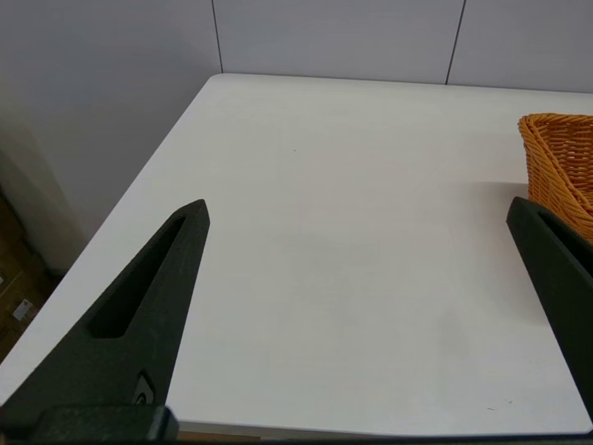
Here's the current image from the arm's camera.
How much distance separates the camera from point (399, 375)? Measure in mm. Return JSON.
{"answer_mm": 289}

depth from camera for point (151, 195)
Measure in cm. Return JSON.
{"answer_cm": 45.2}

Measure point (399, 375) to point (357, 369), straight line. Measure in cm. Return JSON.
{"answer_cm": 3.2}

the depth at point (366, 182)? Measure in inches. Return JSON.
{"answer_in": 18.5}

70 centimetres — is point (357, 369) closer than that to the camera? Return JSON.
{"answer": true}

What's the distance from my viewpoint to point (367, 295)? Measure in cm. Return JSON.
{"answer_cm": 34.6}

